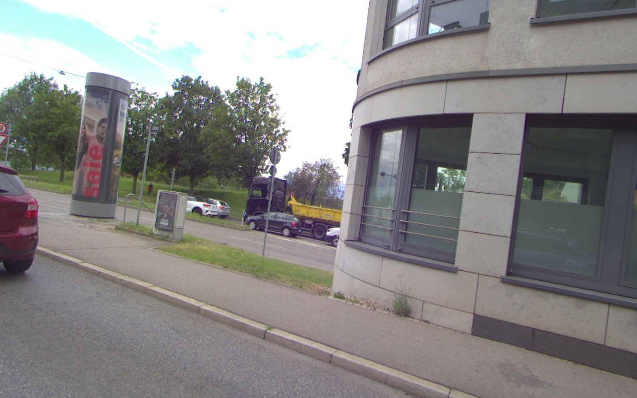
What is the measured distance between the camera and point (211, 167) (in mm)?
40587

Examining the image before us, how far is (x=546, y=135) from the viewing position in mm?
6692

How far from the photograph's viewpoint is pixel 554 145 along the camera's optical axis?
24.4 feet

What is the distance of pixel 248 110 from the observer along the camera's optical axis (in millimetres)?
30938

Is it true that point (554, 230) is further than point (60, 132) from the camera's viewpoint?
No

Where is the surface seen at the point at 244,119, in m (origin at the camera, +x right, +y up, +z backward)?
(-5.89, 6.05, -31.36)

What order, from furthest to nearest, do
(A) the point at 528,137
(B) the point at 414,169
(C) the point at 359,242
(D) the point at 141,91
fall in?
(D) the point at 141,91 → (C) the point at 359,242 → (B) the point at 414,169 → (A) the point at 528,137

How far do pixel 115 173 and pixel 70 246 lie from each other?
7208mm

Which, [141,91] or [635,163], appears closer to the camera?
[635,163]

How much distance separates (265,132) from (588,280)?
91.6ft

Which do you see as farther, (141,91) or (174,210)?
(141,91)

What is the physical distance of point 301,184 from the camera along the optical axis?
129 ft

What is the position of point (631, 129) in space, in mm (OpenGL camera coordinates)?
(3556, 759, -4587)

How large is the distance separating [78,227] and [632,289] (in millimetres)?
11601

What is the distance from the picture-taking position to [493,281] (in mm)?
5020

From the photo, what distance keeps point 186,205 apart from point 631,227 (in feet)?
28.7

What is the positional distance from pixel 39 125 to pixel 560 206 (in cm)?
4606

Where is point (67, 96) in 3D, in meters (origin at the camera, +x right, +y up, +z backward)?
(-27.29, 10.78, -42.52)

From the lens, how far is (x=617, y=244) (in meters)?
4.61

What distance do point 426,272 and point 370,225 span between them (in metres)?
1.53

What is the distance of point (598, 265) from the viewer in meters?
4.71

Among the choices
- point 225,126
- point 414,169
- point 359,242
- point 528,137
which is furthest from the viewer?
point 225,126

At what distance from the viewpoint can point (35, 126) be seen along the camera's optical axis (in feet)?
127
